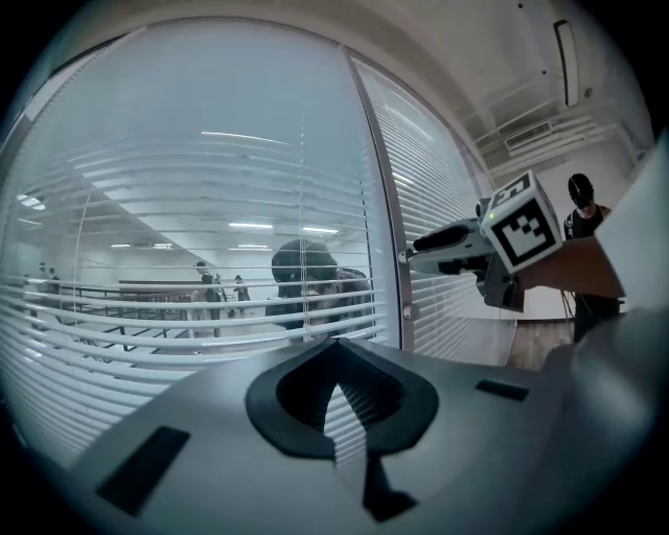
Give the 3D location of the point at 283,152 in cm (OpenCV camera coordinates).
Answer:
(-8.1, -18.0, 21.0)

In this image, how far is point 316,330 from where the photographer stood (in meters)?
0.205

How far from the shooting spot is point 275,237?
0.197 meters

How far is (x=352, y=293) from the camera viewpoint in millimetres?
243

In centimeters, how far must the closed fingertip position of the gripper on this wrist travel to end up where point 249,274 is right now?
14.0

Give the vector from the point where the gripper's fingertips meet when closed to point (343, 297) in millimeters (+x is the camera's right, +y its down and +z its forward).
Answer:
(4, -6, 125)

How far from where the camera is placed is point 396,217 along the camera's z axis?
28.1 centimetres

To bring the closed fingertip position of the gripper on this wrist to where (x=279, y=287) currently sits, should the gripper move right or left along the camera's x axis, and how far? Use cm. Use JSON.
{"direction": "left", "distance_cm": 8.0}

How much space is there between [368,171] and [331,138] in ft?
0.322

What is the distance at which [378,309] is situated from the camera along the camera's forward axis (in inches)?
10.20

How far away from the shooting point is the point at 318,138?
0.243m

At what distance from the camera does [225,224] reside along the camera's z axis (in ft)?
0.544

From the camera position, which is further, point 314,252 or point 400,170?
point 400,170

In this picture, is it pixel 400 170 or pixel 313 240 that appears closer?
pixel 313 240

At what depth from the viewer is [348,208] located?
0.832 feet

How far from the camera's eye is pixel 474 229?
0.174 metres

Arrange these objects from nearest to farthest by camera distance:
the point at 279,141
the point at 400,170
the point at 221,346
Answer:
the point at 221,346 → the point at 279,141 → the point at 400,170

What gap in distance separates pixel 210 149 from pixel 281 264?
19.8cm

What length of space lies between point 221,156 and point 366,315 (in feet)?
1.063

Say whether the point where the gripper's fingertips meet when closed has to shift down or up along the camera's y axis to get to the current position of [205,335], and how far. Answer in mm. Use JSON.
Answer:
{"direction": "down", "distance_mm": 26}

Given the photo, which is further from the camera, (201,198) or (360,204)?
(360,204)

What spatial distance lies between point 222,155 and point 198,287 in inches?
7.12

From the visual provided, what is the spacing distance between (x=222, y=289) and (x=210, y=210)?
98mm

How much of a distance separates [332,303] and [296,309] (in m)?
0.055

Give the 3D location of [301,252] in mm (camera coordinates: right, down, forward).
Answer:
(-47, -19, 214)

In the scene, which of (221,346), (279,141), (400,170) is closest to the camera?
(221,346)

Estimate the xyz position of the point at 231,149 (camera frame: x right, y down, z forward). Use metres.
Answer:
(-0.149, -0.166, 0.171)
